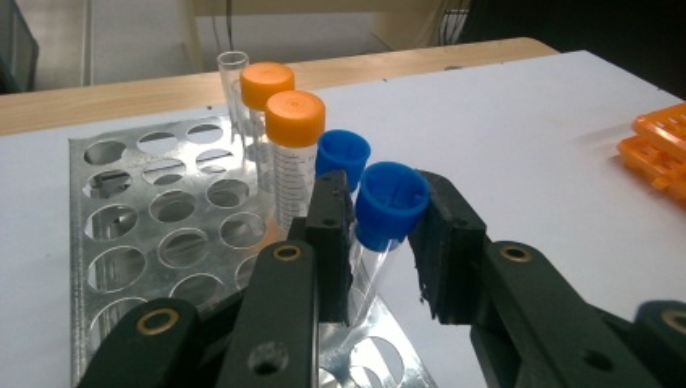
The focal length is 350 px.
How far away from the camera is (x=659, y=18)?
948 millimetres

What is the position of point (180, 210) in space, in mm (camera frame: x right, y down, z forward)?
(-70, 7, 151)

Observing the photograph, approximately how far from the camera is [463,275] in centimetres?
8.0

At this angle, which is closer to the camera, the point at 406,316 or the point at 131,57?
the point at 406,316

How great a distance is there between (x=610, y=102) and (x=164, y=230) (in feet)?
1.740

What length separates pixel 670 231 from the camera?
29.2cm

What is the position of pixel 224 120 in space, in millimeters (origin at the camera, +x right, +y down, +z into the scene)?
(-67, -41, 198)

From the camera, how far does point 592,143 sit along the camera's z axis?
37.4 cm

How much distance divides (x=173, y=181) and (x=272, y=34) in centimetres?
211.5

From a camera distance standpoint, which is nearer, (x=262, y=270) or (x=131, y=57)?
(x=262, y=270)

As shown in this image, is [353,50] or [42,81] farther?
[353,50]

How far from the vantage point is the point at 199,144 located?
182 mm

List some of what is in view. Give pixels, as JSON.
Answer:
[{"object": "blue-capped tube", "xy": [392, 207]}, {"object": "bare clear tube", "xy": [232, 68]}]

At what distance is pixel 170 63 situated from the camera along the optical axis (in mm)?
1703

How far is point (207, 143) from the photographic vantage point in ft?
0.603

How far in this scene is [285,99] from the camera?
12.0 cm

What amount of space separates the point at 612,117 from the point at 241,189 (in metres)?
0.462

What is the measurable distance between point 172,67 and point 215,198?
1.809m
